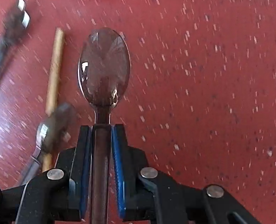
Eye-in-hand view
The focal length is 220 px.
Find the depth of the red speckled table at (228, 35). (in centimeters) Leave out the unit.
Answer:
19.7
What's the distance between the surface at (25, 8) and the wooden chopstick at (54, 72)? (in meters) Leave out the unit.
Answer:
0.135
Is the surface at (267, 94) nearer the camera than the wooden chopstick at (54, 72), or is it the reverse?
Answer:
surface at (267, 94)
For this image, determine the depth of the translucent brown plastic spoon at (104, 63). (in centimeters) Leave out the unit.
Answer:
12.4
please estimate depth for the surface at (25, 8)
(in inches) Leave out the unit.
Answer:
10.0
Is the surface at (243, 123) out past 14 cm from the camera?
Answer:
yes
